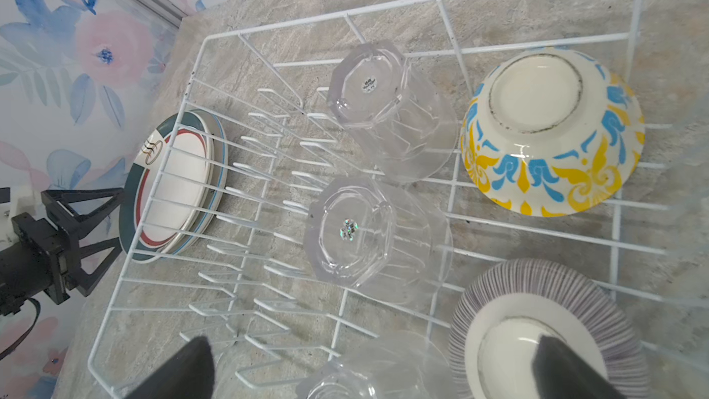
Of two statements, 'the striped bowl at 535,278 is left of the centre' and 'the striped bowl at 535,278 is right of the centre', which is false, the first or the second?
the first
Is a left pan the correct fix for the striped bowl at 535,278 being off-centre?
no
